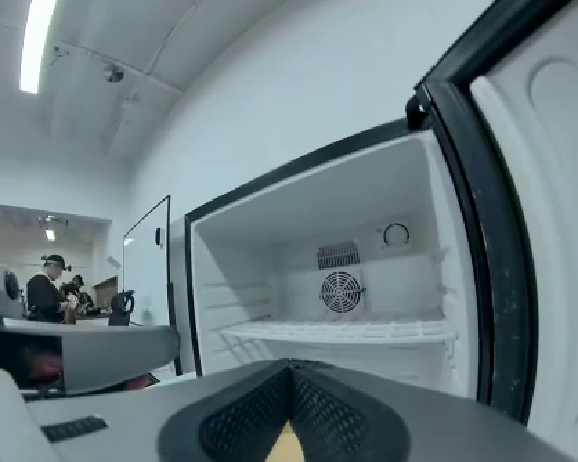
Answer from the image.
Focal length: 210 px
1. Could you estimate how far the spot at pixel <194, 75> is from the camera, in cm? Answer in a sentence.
The estimated depth of the spot at pixel <194, 75> from the camera is 161.1 centimeters.
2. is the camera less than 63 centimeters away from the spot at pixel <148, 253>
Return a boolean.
False
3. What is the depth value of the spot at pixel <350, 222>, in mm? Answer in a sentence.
Seen from the camera, the spot at pixel <350, 222> lies at a depth of 382 millimeters.
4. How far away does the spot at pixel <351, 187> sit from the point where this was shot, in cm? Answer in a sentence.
In camera coordinates, the spot at pixel <351, 187> has a depth of 26.2 centimeters.
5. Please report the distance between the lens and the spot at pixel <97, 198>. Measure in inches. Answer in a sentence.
The spot at pixel <97, 198> has a depth from the camera of 83.8 inches.
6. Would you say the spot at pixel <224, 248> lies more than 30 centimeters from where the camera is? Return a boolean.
True
